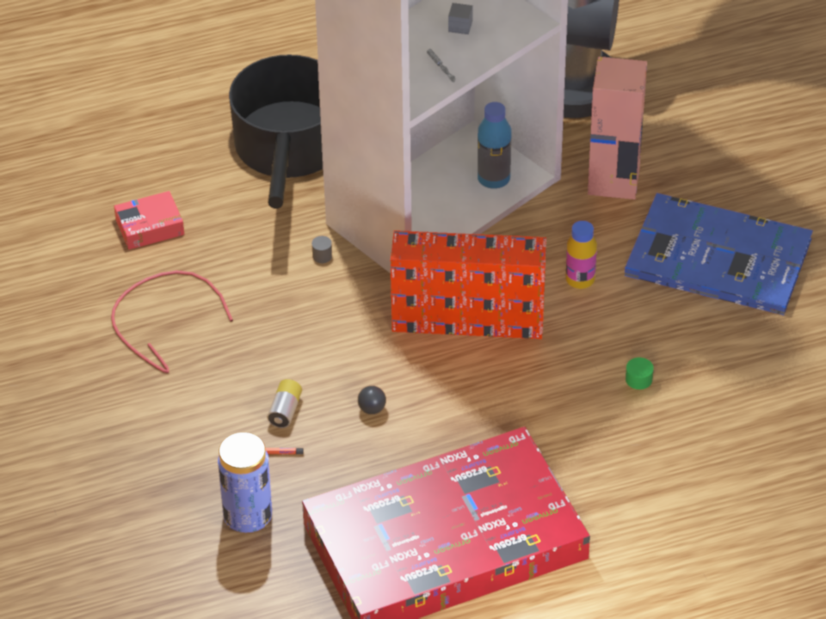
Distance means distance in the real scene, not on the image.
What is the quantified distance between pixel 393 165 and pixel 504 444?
0.421 meters

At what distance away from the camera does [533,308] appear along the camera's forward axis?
3769 mm

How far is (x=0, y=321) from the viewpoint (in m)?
3.849

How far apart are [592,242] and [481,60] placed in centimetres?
30.5

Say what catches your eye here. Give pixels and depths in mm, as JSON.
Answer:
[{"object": "box", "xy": [467, 284], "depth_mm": 3744}, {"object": "pot", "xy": [278, 119], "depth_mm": 4120}]

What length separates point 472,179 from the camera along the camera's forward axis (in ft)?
13.176

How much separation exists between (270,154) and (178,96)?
23.6 cm

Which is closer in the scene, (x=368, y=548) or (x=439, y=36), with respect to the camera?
(x=368, y=548)

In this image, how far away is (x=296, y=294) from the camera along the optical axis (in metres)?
3.879

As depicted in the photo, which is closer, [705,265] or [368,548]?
[368,548]

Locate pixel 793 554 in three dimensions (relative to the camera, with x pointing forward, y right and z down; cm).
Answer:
(355.2, 49.5, 31.9)

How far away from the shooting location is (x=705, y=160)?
13.308ft

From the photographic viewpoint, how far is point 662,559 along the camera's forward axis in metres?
3.549

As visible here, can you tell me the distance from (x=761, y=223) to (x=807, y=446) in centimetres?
40.9

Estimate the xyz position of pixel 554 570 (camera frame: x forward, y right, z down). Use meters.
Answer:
(3.536, 0.183, 0.338)

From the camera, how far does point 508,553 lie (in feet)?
11.466

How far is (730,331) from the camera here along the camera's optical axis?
3821 millimetres

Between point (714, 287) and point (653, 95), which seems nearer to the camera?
point (714, 287)
